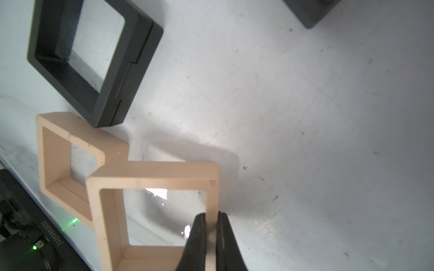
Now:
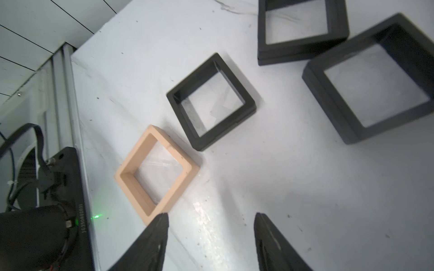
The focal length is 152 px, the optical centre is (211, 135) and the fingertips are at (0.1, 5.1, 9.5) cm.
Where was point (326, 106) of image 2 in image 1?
out of view
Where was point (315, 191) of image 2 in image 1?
[273, 124]
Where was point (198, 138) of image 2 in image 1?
[92, 111]
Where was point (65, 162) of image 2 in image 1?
[1, 189]
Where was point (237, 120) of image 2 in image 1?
[134, 59]
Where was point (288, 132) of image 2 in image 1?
[217, 45]
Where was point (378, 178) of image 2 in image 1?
[361, 69]
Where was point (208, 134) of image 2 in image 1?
[102, 99]
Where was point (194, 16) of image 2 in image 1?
out of view
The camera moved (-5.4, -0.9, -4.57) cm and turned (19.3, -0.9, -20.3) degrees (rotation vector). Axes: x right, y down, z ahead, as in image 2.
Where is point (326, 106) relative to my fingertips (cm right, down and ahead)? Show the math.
Match in image 1: out of view, so can't triangulate
Depth by eye ~ 12.5 cm
Right of the camera ~ 9.5 cm
Down from the camera ~ -2.2 cm
Offset = (right, down, depth) - fingertips = (9.5, -2.2, 12.5) - (0.1, 5.1, 9.5) = (9.4, -7.3, 3.0) cm
Would the fingertips close on that exact spot? no
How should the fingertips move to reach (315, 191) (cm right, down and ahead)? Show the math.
Match in image 1: (273, 124)
Lens distortion: small
With the camera's turn undone = (273, 124) rotated by (-19.3, 0.9, 20.3) degrees = (270, 200)
Disparity in x = 270 - 315 = -45 px
Pixels from centre = 270 - 211 = 59 px
Depth = (focal length * move right - pixels from centre * move ahead) / disparity = (152 * (-5.4) - 59 * (-4.57)) / (-45) = (-820.8 - (-269.63)) / (-45) = -551.17 / (-45) = 12.2 cm
Right of the camera ~ 8.4 cm
Down from the camera ~ 4.2 cm
Offset = (right, down, depth) - fingertips = (8.4, 4.2, 12.2) - (0.1, 5.1, 9.5) = (8.3, -0.9, 2.7) cm
Would the fingertips close on that exact spot? no
